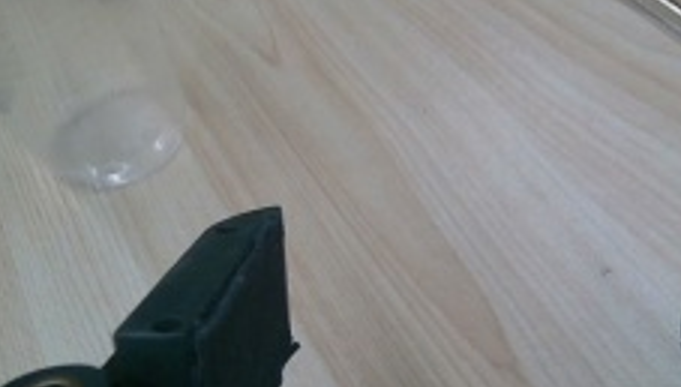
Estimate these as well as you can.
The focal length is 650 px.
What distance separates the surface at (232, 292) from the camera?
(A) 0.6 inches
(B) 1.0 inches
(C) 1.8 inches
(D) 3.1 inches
(D) 3.1 inches
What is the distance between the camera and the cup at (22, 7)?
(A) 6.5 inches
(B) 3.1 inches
(A) 6.5 inches
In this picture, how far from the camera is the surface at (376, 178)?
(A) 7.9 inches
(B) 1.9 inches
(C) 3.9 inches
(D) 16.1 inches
(A) 7.9 inches
